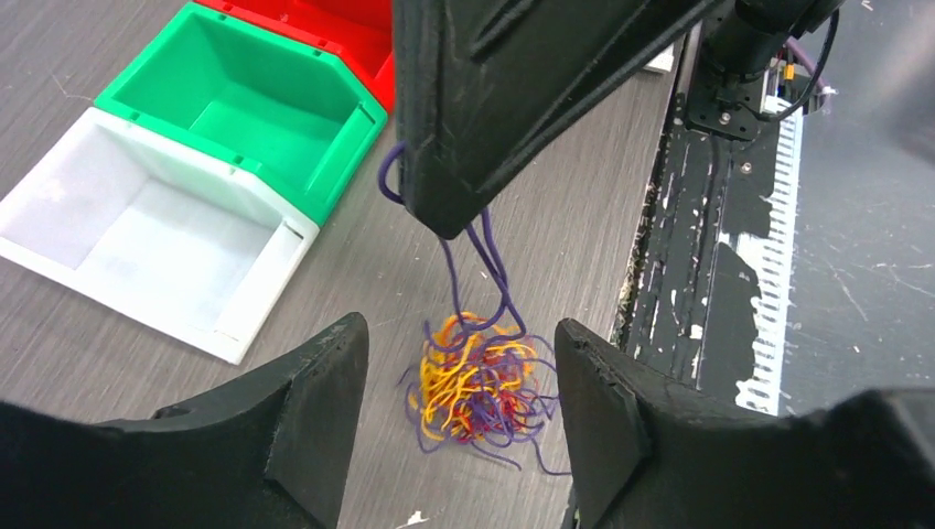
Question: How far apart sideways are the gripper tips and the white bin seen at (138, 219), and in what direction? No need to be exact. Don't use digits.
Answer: left: two hundred seventy-eight millimetres

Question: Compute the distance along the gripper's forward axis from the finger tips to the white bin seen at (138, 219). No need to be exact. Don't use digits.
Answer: two hundred seven millimetres

